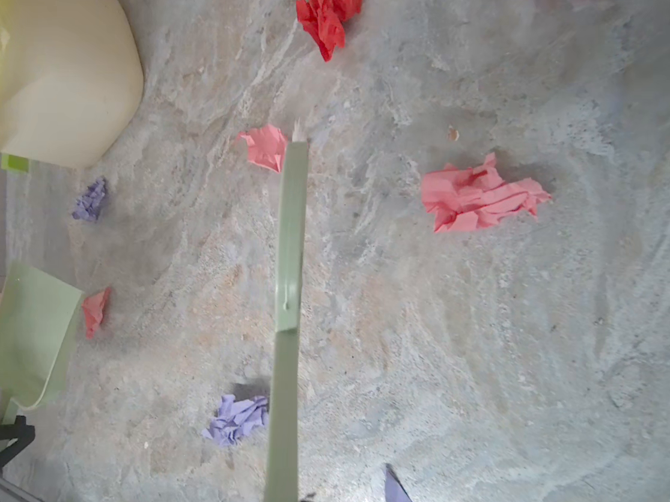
the point at (138, 294) or the point at (312, 462) farther away: the point at (138, 294)
the point at (641, 66) depth estimate: 28 centimeters
the point at (593, 328) distance from viewpoint: 27 centimeters
the point at (425, 33) depth value: 34 centimeters
the point at (608, 38) camera range: 29 centimeters
camera-to-point at (302, 54) distance: 39 centimeters
the point at (312, 462) to the point at (138, 294) dist: 29 centimeters
